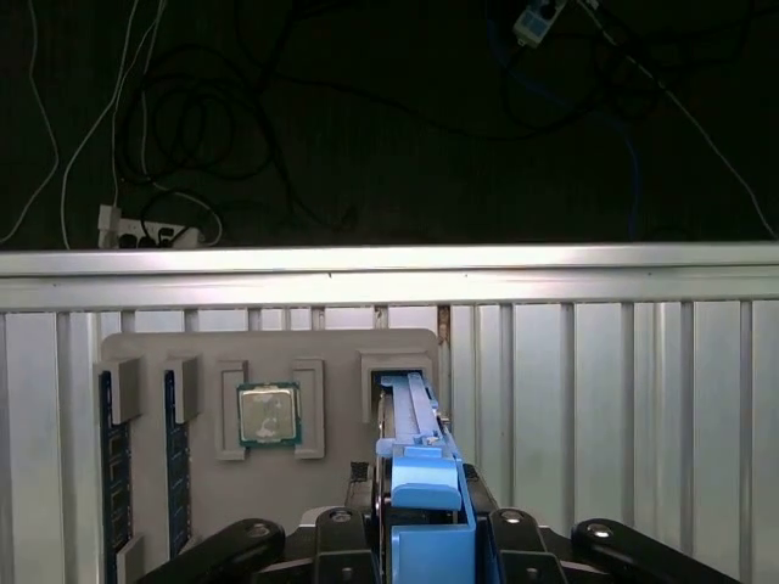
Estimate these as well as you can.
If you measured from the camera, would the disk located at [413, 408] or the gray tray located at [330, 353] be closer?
The disk.

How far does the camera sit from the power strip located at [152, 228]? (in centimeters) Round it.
112 centimeters.

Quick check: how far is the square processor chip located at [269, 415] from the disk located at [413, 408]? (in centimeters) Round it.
12 centimeters.

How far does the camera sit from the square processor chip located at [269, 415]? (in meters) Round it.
0.29 meters.

